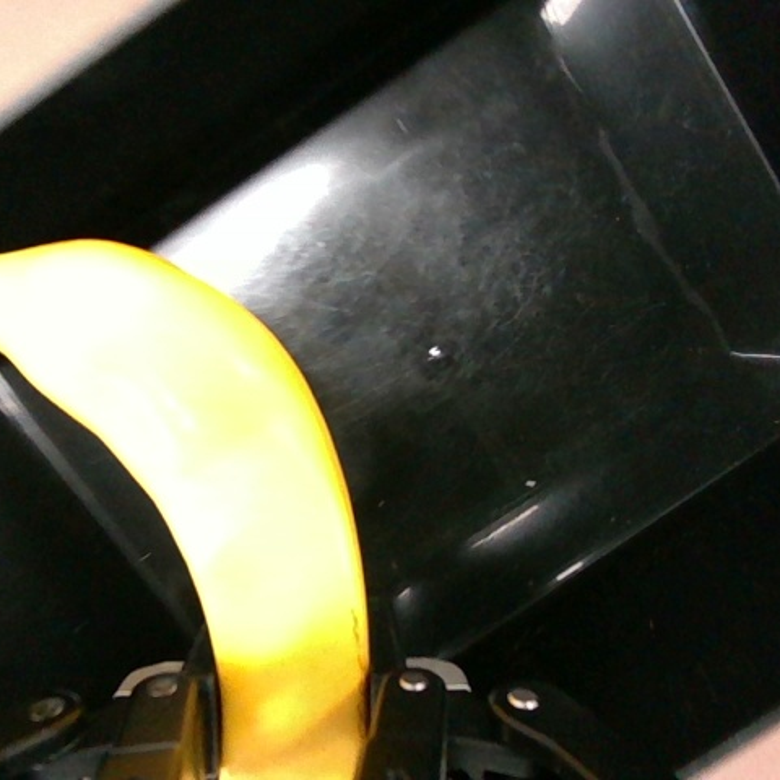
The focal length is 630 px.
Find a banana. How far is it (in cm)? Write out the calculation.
Position in the image: (140, 350)
Edges: (18, 252), (364, 708)
Span in pixels = sqrt((364 - 18)^2 + (708 - 252)^2) = 572 px
Actual span: about 10.9 cm
Depth = focal length * actual span / span in pixels = 630 * 10.9 / 572 = 12.0 cm
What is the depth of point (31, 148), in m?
0.16
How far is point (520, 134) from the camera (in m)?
0.24
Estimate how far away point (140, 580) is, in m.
0.26
